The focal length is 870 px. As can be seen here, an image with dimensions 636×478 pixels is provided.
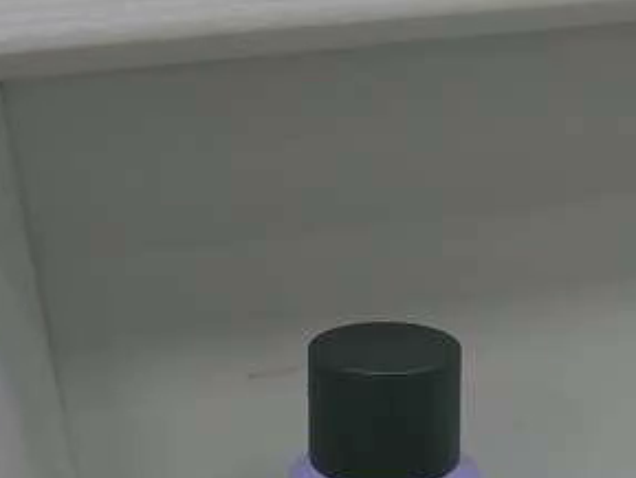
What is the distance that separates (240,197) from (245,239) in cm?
1.3

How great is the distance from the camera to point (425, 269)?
0.272 meters

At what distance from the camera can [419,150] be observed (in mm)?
267

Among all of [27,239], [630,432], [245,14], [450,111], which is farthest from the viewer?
[630,432]

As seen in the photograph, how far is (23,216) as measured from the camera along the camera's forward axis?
9.71 inches

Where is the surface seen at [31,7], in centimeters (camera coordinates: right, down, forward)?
(-5.0, -4.0, 15.9)

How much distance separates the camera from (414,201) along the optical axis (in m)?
0.269

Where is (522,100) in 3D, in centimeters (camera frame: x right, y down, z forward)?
(6.3, -4.2, 26.9)

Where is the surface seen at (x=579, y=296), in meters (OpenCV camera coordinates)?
(0.086, 0.019, 0.282)

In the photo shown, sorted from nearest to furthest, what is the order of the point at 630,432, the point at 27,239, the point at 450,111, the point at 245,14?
the point at 245,14 → the point at 27,239 → the point at 450,111 → the point at 630,432

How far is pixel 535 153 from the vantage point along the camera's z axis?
27.2 cm

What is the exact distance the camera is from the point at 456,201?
10.66 inches

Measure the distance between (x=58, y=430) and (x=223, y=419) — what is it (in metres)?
0.050

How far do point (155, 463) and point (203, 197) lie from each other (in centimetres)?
8.4

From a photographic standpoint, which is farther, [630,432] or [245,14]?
[630,432]

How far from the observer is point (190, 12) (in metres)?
0.163

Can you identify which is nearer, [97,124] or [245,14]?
[245,14]

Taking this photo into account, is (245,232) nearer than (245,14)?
No

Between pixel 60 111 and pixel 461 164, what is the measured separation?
0.388 ft

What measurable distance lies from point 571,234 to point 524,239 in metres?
0.016

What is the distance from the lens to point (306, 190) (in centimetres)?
26.3

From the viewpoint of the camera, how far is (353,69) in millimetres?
260
